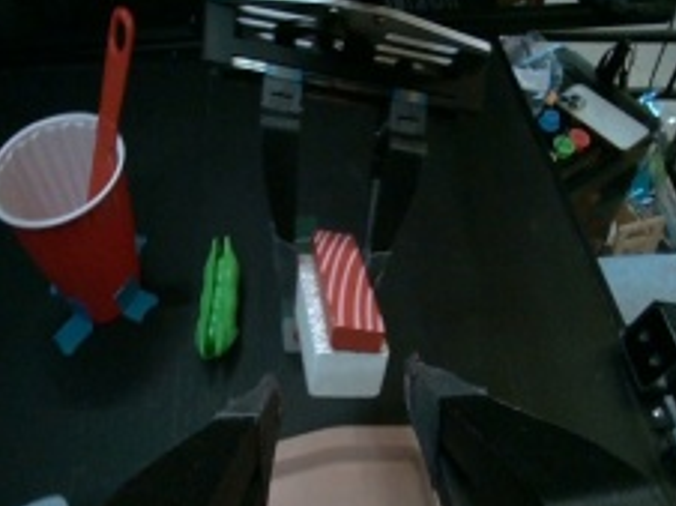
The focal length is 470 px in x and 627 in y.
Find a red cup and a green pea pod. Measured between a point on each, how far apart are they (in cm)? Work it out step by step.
Red cup: at (37, 184), depth ≈ 37.8 cm
Green pea pod: at (216, 333), depth ≈ 39.0 cm
Offset across the image ≈ 17.0 cm
Depth offset = 39.0 - 37.8 = 1.2 cm
Distance = sqrt(offset across the image^2 + depth offset^2) = sqrt(17.0^2 + 1.2^2) = 17.0 cm
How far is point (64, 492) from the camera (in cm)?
34.9
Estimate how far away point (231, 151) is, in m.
0.528
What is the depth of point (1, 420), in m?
0.375
